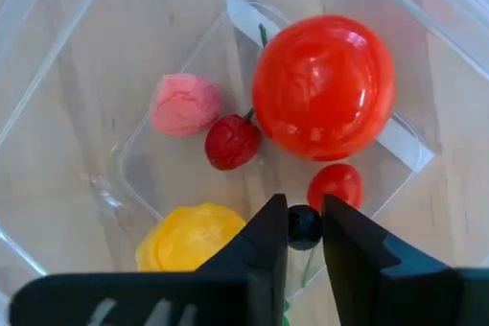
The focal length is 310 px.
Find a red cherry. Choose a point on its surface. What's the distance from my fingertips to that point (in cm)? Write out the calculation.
Where the fingertips would meet: at (306, 207), depth ≈ 10.9 cm
Red cherry: at (232, 143), depth ≈ 13.3 cm
Forward = object depth - fingertip depth = 13.3 - 10.9 = 2.4 cm
Right of the fingertips ≈ -2.9 cm
Down from the fingertips ≈ -2.3 cm
Distance = √(forward² + right² + down²) = √(2.4² + (-2.9)² + (-2.3)²) = 4.4 cm
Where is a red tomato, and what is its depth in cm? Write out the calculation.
Pixel: (324, 84)
Edge pixels: (323, 15), (323, 160)
Size in pixels = 160 - 15 = 145 px
Real size ≈ 5.3 cm
Depth = focal length · real size / size in pixels = 310 · 5.3 / 145 = 11.3 cm
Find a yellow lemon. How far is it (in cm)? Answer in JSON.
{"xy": [198, 228], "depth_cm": 12.9}
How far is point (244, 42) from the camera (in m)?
0.144
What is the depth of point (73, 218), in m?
0.164
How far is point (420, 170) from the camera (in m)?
0.143
